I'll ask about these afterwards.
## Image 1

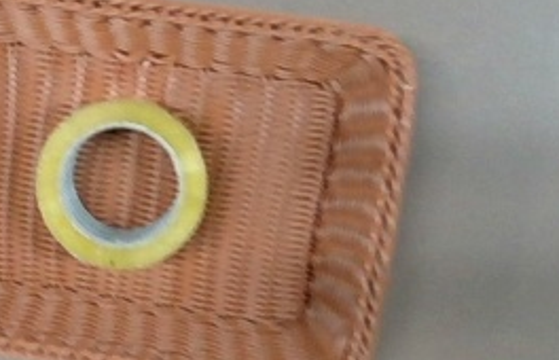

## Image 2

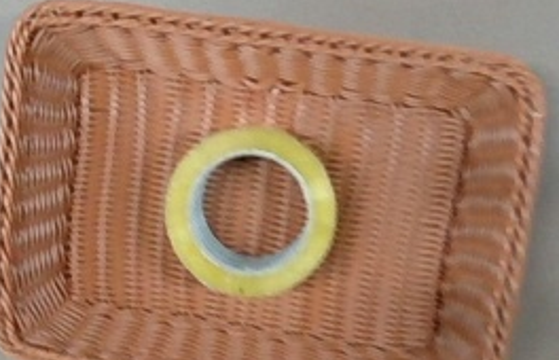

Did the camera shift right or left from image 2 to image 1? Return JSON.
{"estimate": "right"}

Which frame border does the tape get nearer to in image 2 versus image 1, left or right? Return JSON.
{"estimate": "right"}

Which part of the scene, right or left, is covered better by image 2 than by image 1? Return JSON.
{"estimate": "left"}

